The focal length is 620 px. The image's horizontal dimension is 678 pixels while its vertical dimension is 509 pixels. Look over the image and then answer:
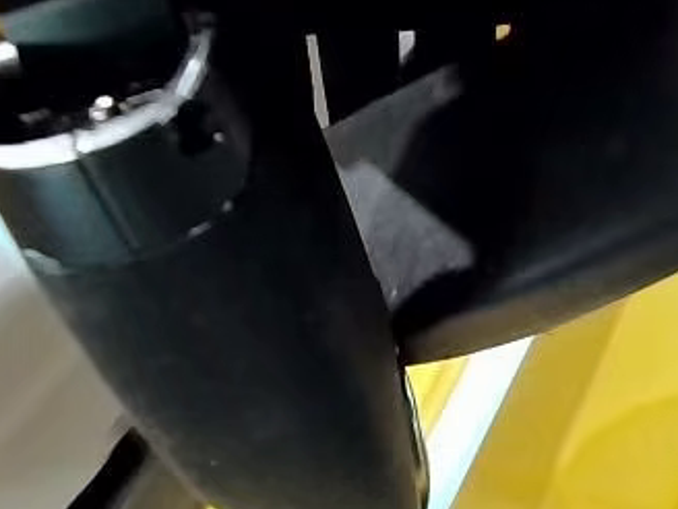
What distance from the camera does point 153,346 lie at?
2.52 inches

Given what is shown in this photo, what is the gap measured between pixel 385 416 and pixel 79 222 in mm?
42

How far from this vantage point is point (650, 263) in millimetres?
68

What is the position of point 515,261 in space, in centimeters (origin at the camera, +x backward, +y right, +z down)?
(-7.2, 2.1, 0.1)

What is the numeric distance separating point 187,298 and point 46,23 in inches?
1.05

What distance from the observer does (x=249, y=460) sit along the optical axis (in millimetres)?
74

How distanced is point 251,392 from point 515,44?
53 millimetres

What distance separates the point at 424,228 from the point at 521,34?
27 mm

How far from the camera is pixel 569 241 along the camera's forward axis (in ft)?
0.228

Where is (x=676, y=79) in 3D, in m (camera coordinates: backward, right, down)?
(-0.069, 0.039, -0.020)

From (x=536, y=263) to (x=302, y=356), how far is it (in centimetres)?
2.9

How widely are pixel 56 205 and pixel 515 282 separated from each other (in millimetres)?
48

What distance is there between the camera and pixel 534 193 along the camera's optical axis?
74 millimetres

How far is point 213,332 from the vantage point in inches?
2.49

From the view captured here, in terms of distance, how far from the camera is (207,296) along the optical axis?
0.200 ft

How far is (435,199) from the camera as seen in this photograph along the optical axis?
0.267 ft

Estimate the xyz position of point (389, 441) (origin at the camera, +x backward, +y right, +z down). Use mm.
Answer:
(-79, 7, 24)

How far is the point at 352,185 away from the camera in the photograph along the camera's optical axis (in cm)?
9.0
